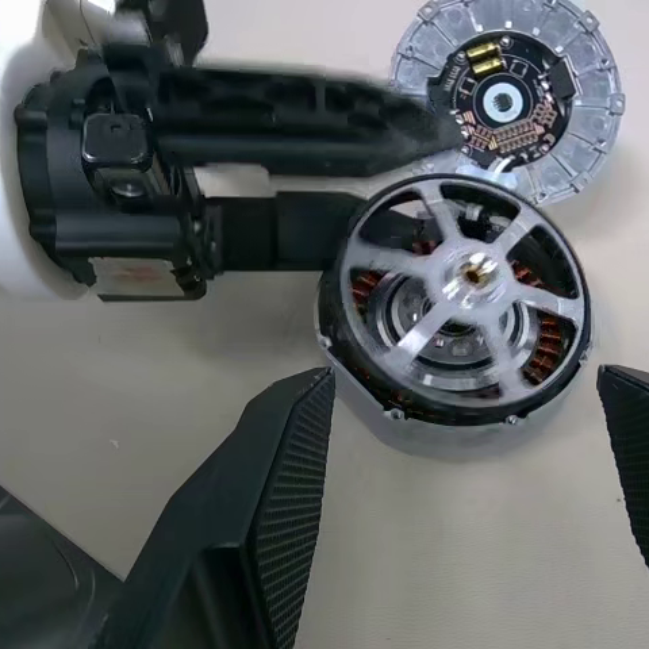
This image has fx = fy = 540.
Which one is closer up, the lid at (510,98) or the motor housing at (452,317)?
the motor housing
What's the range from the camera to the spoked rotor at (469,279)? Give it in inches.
5.9 inches
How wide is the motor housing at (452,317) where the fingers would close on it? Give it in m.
0.080 meters
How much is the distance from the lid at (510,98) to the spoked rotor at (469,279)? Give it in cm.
9.5 centimeters
